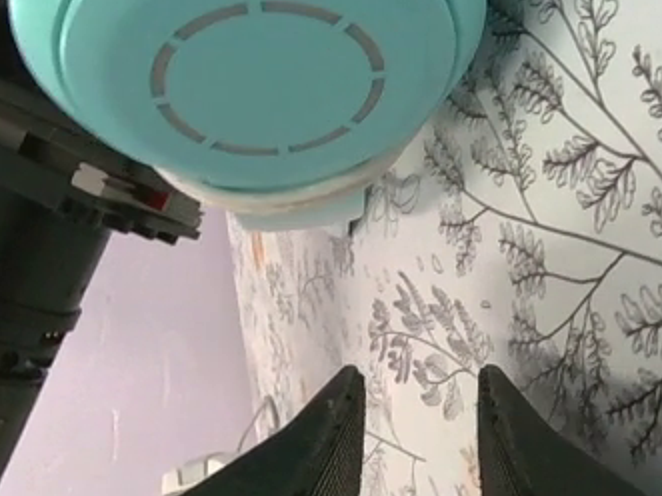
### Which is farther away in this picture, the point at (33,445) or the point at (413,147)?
the point at (33,445)

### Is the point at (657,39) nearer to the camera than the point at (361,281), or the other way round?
the point at (657,39)

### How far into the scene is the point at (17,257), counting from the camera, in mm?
247 mm

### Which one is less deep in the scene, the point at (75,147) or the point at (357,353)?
the point at (75,147)

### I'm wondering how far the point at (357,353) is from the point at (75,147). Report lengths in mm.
123 mm

